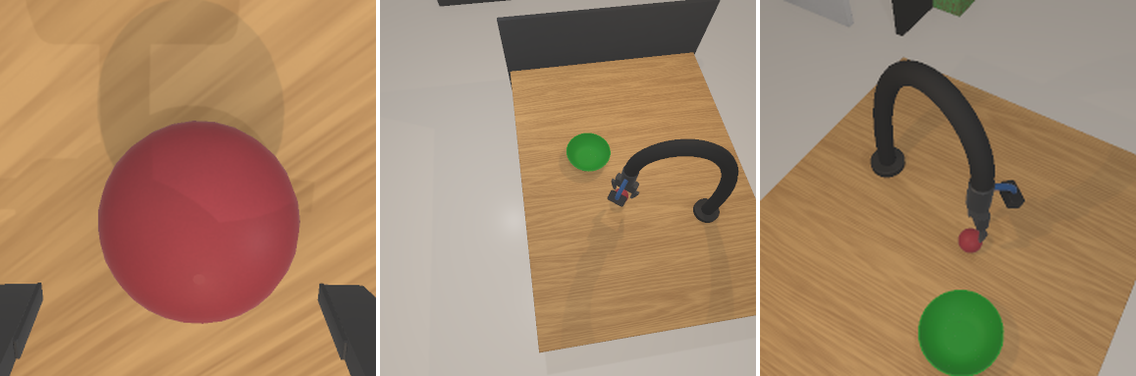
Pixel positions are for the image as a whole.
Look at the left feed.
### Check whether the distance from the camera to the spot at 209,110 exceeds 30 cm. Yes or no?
No

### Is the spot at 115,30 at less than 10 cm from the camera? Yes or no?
No

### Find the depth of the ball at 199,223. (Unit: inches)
Roughly 5.1 in

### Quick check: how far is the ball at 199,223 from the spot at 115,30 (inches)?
Roughly 2.7 in

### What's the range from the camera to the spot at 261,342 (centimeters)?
Roughly 21.3 cm

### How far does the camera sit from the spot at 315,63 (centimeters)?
Roughly 16.6 cm

